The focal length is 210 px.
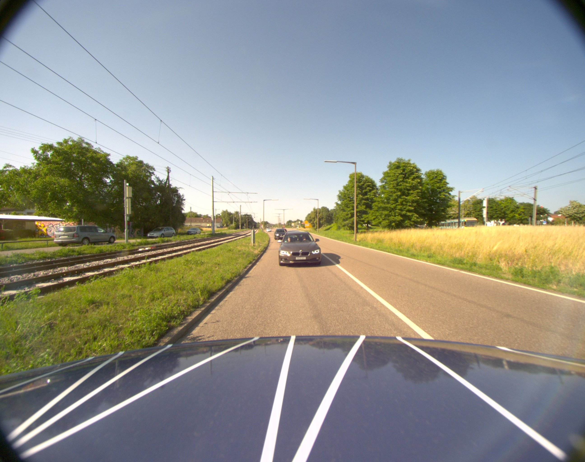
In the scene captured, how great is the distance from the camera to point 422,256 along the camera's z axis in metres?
10.7

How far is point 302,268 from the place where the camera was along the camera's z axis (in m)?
8.74

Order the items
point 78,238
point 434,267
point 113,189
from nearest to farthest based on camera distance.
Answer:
point 434,267
point 78,238
point 113,189

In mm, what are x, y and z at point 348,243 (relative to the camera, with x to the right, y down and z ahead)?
(5791, 1050, 21715)

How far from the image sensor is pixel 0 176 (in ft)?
80.5

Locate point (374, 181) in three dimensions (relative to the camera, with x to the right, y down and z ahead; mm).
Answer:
(15644, -10025, 39909)

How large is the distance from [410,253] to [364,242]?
817cm

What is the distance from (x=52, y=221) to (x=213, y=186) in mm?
26554

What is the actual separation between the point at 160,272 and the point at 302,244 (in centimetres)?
554

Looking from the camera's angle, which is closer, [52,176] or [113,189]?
[52,176]

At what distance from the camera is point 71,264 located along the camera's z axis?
9.31m

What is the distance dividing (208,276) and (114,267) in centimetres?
473

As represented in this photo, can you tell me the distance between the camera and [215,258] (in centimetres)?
902

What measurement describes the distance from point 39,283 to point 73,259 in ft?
20.1

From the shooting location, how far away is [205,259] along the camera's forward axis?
8.47 meters

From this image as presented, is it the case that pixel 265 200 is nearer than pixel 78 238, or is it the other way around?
pixel 78 238

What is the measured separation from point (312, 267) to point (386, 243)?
10.6m

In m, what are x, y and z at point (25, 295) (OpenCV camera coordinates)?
(-6.52, 1.52, 4.99)

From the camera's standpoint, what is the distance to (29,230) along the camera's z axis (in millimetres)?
30310

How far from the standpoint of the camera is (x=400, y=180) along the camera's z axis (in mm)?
26844

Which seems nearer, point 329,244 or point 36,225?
point 329,244

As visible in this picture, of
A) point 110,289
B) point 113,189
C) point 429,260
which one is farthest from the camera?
point 113,189

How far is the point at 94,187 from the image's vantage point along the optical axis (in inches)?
1165
